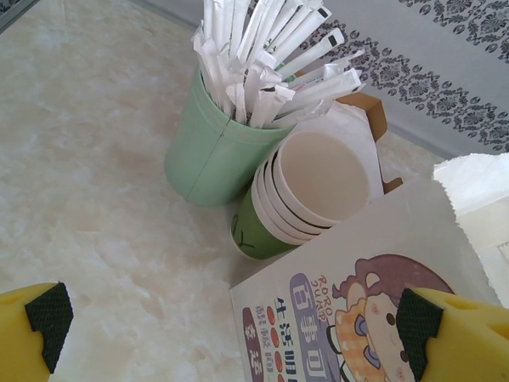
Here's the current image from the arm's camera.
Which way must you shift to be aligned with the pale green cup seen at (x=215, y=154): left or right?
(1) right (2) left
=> (2)
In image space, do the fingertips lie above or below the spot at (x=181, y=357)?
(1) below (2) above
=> (2)
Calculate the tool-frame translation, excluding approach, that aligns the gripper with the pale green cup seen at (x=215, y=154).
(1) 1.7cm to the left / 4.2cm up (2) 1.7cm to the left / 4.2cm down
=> (2)
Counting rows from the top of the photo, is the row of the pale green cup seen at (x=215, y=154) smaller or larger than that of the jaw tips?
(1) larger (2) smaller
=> (2)
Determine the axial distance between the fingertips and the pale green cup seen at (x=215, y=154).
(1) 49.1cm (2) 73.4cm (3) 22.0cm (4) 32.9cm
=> (3)
